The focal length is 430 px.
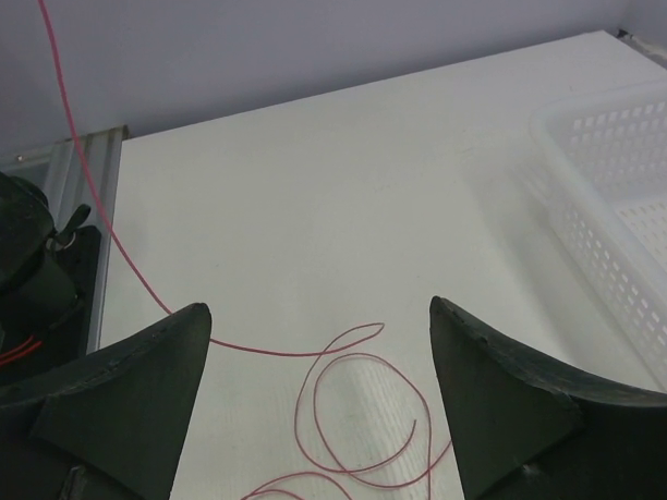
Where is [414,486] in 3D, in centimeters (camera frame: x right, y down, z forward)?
(5.2, 15.0, 27.0)

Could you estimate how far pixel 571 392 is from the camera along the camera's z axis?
68 mm

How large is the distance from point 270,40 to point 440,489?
0.515 meters

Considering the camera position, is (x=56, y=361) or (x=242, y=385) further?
(x=56, y=361)

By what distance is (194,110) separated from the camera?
1.909 ft

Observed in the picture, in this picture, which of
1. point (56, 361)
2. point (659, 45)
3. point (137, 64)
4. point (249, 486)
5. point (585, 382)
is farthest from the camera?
point (659, 45)

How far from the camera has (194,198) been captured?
47.0 cm

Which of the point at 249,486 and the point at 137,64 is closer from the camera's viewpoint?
the point at 249,486

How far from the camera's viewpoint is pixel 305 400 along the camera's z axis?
31.3cm

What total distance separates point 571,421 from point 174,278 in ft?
1.267

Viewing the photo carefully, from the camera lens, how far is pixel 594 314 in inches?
13.13

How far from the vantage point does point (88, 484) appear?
0.075 meters

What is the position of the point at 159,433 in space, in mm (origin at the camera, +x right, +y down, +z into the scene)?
(-43, 45, 104)

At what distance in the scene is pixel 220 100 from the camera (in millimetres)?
580

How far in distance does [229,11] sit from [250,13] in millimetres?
24

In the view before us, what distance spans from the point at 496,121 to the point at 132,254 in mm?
427

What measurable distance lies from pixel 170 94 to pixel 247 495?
485 millimetres

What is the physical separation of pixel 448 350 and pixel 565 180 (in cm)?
22.0

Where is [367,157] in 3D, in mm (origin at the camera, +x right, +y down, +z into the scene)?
(39, -104, 484)

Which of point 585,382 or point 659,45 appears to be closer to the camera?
point 585,382

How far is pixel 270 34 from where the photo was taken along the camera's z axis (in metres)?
0.533

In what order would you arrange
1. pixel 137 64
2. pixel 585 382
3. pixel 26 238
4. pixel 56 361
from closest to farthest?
pixel 585 382 < pixel 26 238 < pixel 56 361 < pixel 137 64

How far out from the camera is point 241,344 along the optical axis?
348mm
